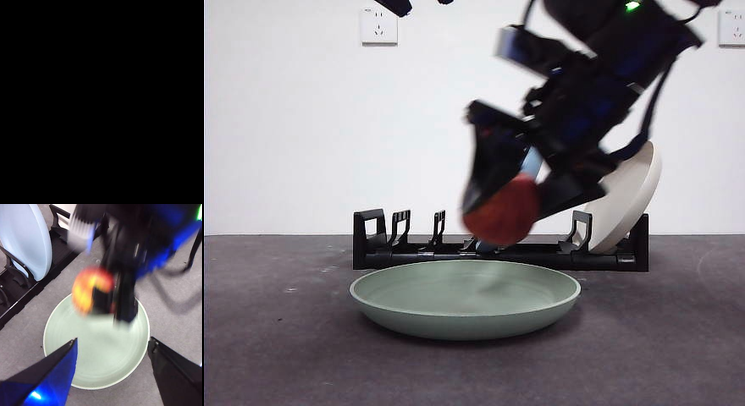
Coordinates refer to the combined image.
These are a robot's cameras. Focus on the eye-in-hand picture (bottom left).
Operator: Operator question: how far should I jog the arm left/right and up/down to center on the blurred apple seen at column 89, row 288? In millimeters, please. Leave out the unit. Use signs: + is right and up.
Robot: [-27, +14]
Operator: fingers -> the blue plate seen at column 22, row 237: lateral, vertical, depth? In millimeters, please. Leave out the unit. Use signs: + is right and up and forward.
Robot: [-200, +63, +332]
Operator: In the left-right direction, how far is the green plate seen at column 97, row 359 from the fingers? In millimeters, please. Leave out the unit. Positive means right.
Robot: -28
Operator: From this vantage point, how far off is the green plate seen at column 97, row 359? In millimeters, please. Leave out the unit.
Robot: 346
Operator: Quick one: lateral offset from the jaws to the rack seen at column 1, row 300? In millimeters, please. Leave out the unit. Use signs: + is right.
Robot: -254
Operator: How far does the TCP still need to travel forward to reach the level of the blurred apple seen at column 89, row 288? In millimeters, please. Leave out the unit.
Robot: 93
